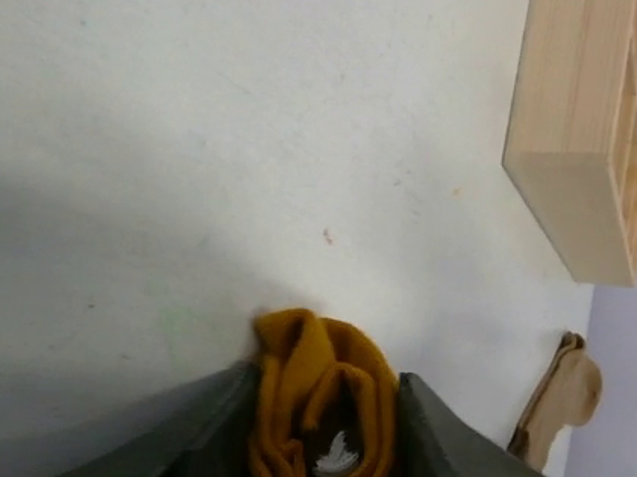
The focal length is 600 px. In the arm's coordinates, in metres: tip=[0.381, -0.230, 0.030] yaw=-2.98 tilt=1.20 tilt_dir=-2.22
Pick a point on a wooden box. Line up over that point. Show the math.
Wooden box: pixel (583, 135)
Going straight down, the gripper lands at: (326, 383)
Offset right in the image ≈ 0.204 m
Offset up in the image ≈ 0.079 m
Image right, in the arm's axes = (cos(yaw), sin(yaw)) = (cos(-2.98), sin(-2.98)) = (-0.987, -0.161)
Image up, in the arm's axes = (-sin(yaw), cos(yaw)) = (0.161, -0.987)
Move = offset right × image right + offset up × image up = 0.204 × (-0.987, -0.161) + 0.079 × (0.161, -0.987) = (-0.189, -0.111) m
Target = tip + move = (0.381, -0.230) + (-0.189, -0.111) = (0.192, -0.341) m
Length of the move = √((-0.189)² + (-0.111)²) = 0.219 m
Lined up already (within 0.02 m)? 0.219 ≥ 0.02, so no
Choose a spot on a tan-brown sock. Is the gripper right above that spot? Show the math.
Tan-brown sock: pixel (558, 406)
Going straight down, the gripper lands at: (326, 383)
Offset right in the image ≈ 0.415 m
Offset up in the image ≈ -0.134 m
Image right, in the arm's axes = (cos(yaw), sin(yaw)) = (cos(-2.98), sin(-2.98)) = (-0.987, -0.161)
Image up, in the arm's axes = (-sin(yaw), cos(yaw)) = (0.161, -0.987)
Move = offset right × image right + offset up × image up = 0.415 × (-0.987, -0.161) + (-0.134) × (0.161, -0.987) = (-0.431, 0.065) m
Target = tip + move = (0.381, -0.230) + (-0.431, 0.065) = (-0.050, -0.165) m
Length of the move = √((-0.431)² + 0.065²) = 0.436 m
Lined up (within 0.02 m)? 0.436 ≥ 0.02, so no
